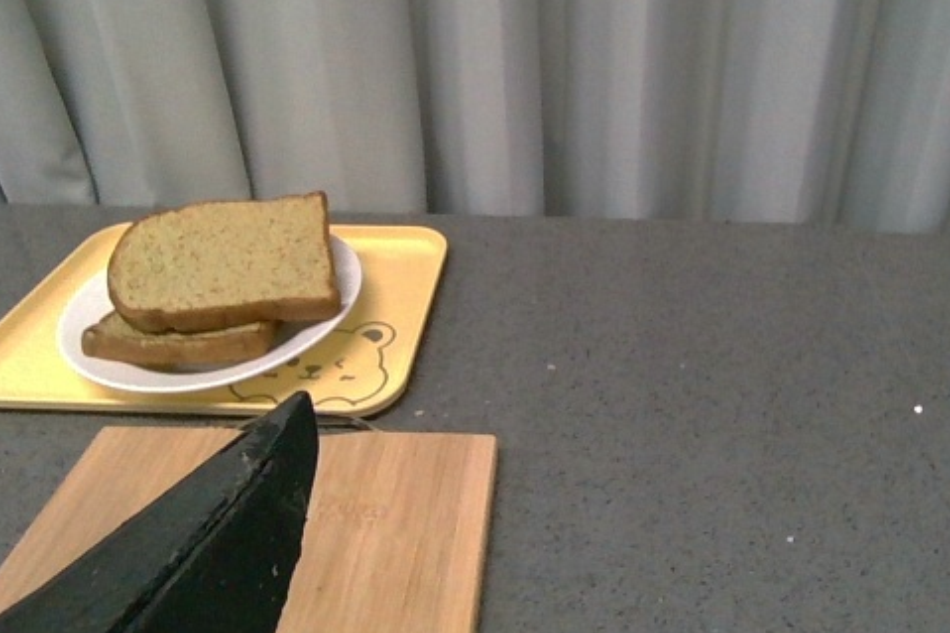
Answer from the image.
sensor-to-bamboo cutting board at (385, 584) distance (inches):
14.7
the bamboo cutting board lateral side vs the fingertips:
left
